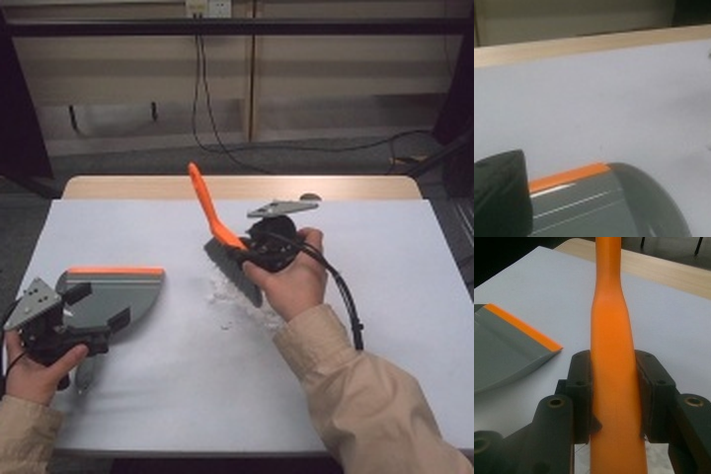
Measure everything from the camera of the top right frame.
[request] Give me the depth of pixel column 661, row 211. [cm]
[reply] 21.2
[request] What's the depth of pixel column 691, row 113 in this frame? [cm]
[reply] 33.2
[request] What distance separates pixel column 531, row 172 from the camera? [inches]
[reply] 10.2
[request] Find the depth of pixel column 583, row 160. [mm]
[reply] 271
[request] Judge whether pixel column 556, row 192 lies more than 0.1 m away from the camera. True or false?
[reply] True.
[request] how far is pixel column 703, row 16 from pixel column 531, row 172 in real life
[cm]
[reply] 151.1
